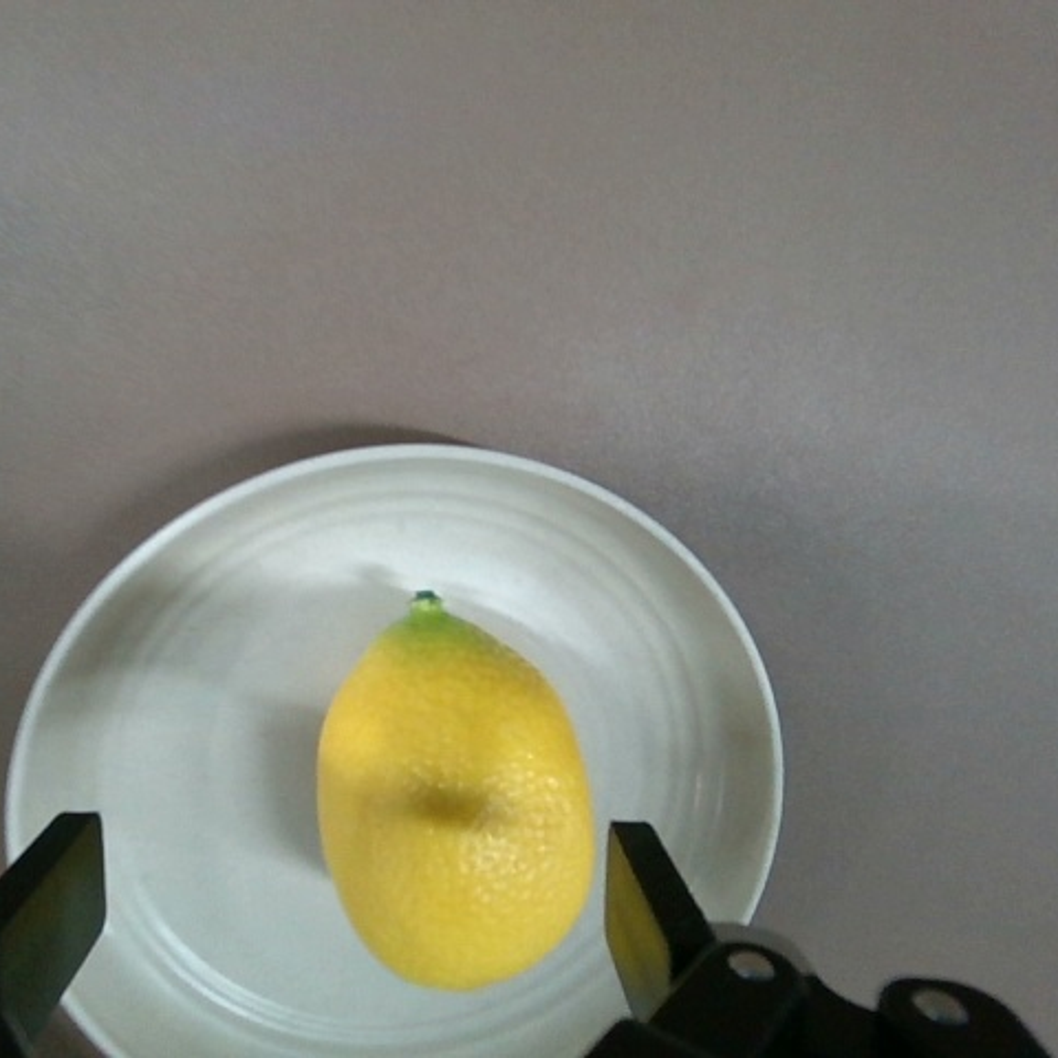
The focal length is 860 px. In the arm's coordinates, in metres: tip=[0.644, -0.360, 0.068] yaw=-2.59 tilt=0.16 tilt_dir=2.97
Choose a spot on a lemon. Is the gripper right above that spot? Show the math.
Lemon: at (450, 781)
Where the gripper would land: (350, 811)
Offset right in the picture ≈ 0.021 m
Offset up in the picture ≈ 0.009 m
Picture right, in the arm's axes = (cos(yaw), sin(yaw)) = (cos(-2.59), sin(-2.59)) = (-0.852, -0.524)
Picture up, in the arm's axes = (-sin(yaw), cos(yaw)) = (0.524, -0.852)
Move = offset right · picture right + offset up · picture up = 0.021 · (-0.852, -0.524) + 0.009 · (0.524, -0.852) = (-0.013, -0.019) m
Goal = tip + move = (0.644, -0.360) + (-0.013, -0.019) = (0.631, -0.379) m
Distance to move = √((-0.013)² + (-0.019)²) = 0.023 m
Lined up (within 0.02 m)? 0.023 ≥ 0.02, so no
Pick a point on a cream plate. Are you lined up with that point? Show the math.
Cream plate: at (179, 695)
Where the gripper would land: (350, 811)
Offset right in the picture ≈ -0.041 m
Offset up in the picture ≈ 0.012 m
Picture right, in the arm's axes = (cos(yaw), sin(yaw)) = (cos(-2.59), sin(-2.59)) = (-0.852, -0.524)
Picture up, in the arm's axes = (-sin(yaw), cos(yaw)) = (0.524, -0.852)
Move = offset right · picture right + offset up · picture up = -0.041 · (-0.852, -0.524) + 0.012 · (0.524, -0.852) = (0.041, 0.011) m
Goal = tip + move = (0.644, -0.360) + (0.041, 0.011) = (0.685, -0.349) m
Distance to move = √(0.041² + 0.011²) = 0.042 m
Lined up (within 0.02 m)? 0.042 ≥ 0.02, so no
